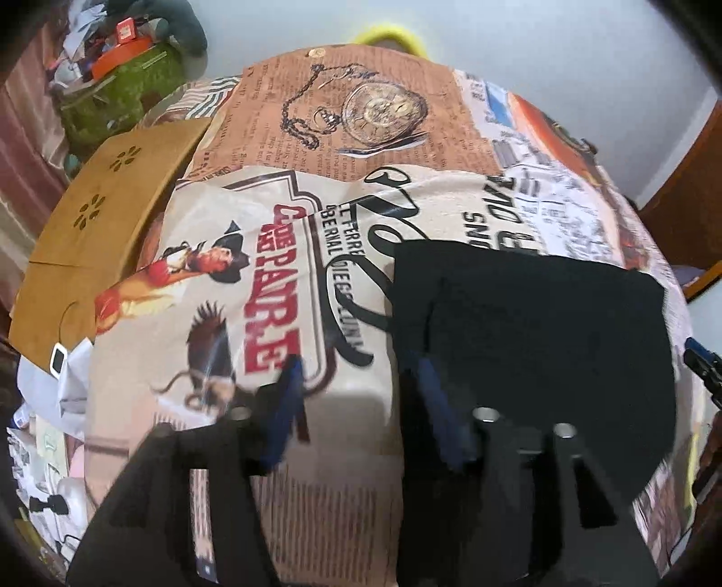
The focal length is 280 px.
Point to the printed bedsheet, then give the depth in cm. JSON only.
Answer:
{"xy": [253, 235], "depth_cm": 24.9}

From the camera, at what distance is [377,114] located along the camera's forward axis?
0.358 m

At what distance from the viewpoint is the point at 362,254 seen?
0.231 metres

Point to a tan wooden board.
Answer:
(90, 235)

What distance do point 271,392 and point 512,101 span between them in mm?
639

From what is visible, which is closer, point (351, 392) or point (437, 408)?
point (437, 408)

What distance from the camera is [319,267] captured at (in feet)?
0.723

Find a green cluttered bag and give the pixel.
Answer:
(118, 104)

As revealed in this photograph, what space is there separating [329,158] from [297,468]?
1.118ft

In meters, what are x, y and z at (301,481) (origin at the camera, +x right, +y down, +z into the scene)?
(-0.035, 0.108, 0.128)

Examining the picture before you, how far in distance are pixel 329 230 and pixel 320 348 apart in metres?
0.119

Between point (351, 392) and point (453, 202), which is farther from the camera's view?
point (453, 202)

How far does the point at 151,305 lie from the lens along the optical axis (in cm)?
17.6

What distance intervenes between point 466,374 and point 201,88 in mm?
875

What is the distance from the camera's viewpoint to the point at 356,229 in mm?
246

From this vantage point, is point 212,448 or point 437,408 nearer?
point 212,448

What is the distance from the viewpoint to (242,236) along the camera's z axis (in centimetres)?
24.4

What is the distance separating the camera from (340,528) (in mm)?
115

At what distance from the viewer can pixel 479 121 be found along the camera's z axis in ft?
1.198

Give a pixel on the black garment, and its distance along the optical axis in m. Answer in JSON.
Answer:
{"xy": [533, 334], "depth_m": 0.161}

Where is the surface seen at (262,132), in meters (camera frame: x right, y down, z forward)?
(-0.135, -0.217, 0.317)
